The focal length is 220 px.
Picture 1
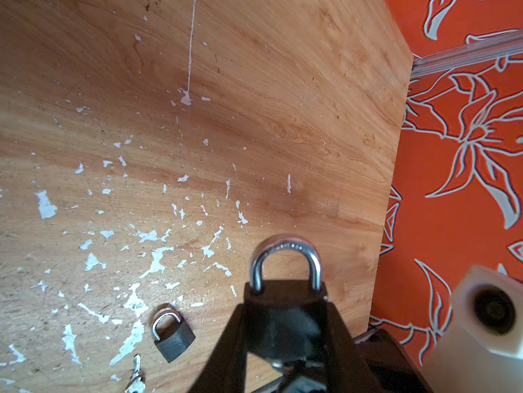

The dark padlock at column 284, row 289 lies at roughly 3.5 inches from the camera.
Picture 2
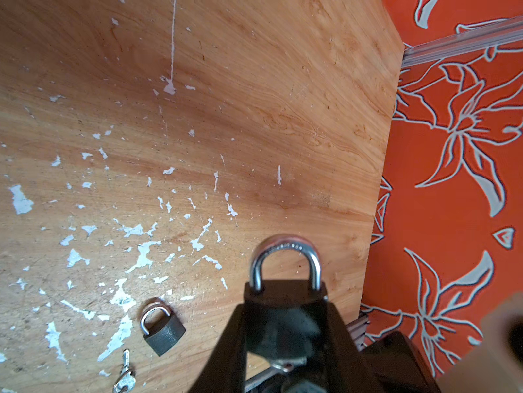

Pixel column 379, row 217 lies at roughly 25.2 inches from the camera.
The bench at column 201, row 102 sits 9.7 inches from the camera.
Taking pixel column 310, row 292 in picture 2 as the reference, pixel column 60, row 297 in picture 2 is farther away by 4.5 inches.
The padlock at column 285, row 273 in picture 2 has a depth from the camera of 14.6 inches.
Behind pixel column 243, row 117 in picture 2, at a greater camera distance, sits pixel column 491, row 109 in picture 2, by 7.1 inches.
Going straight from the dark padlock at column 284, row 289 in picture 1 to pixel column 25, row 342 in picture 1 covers 8.8 inches.
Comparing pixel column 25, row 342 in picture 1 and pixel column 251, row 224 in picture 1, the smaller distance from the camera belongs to pixel column 25, row 342 in picture 1.
